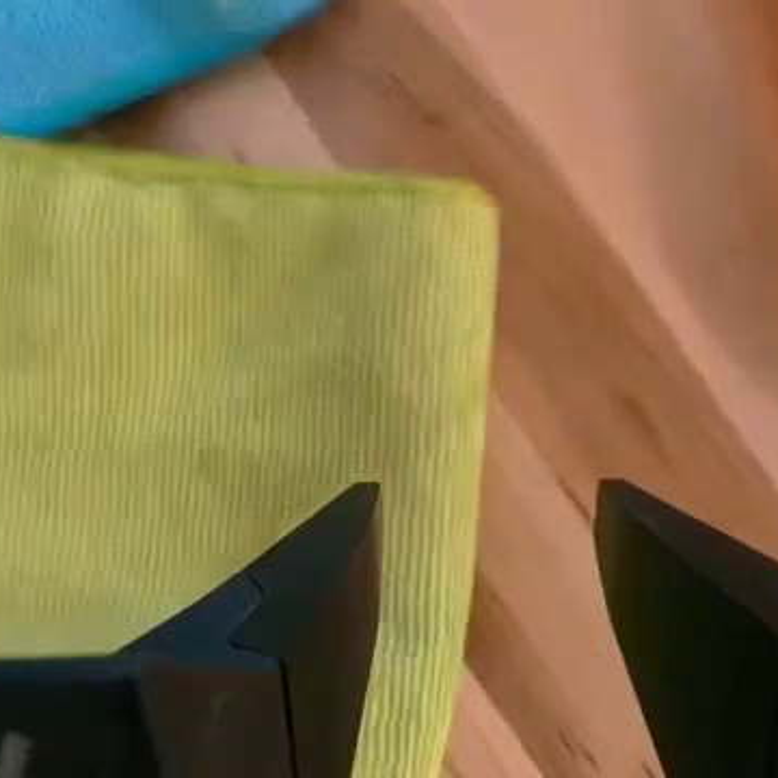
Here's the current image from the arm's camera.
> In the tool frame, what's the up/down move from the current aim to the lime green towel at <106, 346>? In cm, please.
up: 1.2cm
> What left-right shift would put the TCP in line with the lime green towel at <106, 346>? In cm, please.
left: 7.8cm
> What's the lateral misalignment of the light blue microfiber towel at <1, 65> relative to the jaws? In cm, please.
left: 10.1cm
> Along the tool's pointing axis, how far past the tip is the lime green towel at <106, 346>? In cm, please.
4.8cm
